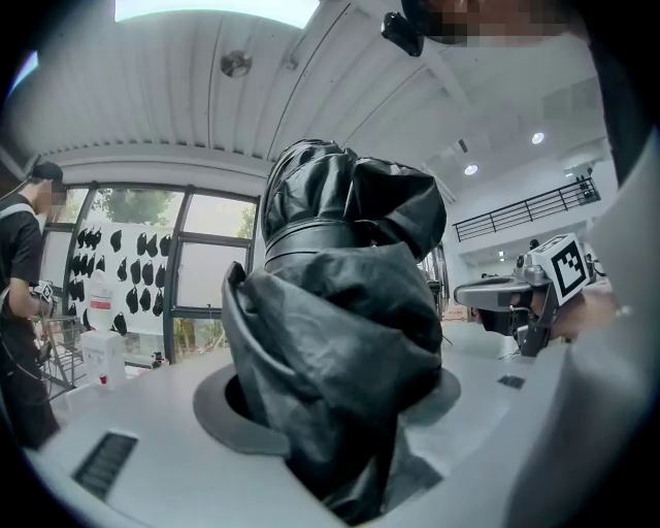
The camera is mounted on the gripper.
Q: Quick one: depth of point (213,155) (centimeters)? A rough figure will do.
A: 133 centimeters
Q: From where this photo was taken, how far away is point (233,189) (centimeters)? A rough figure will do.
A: 174 centimeters
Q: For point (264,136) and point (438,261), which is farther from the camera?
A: point (438,261)
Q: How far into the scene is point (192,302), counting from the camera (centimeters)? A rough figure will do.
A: 140 centimeters
